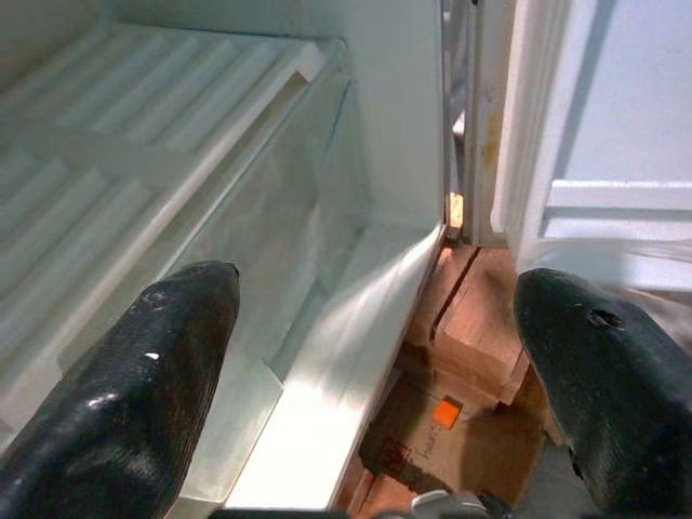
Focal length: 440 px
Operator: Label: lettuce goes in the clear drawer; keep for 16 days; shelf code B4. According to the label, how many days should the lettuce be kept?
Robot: The lettuce should be kept for 16 days.
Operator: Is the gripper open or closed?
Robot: The gripper is open.
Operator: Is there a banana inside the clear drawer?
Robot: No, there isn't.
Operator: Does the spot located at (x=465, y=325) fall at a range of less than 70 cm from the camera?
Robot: Yes.
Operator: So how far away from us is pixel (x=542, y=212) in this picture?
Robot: 33.9 cm.
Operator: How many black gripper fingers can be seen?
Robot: Two black gripper fingers can be seen.
